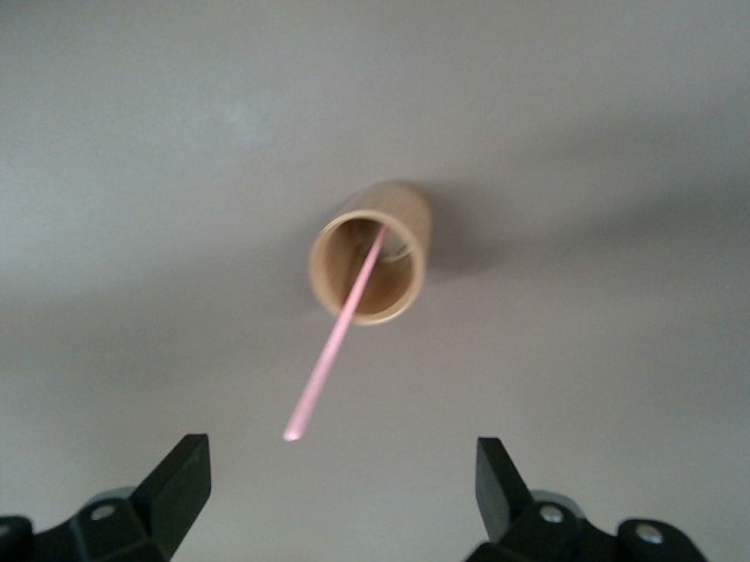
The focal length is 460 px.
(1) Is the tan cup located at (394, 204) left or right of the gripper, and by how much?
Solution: Right: 2.4 centimetres.
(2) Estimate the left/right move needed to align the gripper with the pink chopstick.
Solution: Left: 3.6 centimetres.
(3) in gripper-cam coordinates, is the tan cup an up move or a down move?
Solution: Up.
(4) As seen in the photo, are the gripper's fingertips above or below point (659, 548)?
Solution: Above.
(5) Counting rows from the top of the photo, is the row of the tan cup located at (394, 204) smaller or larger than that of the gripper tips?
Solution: Smaller.
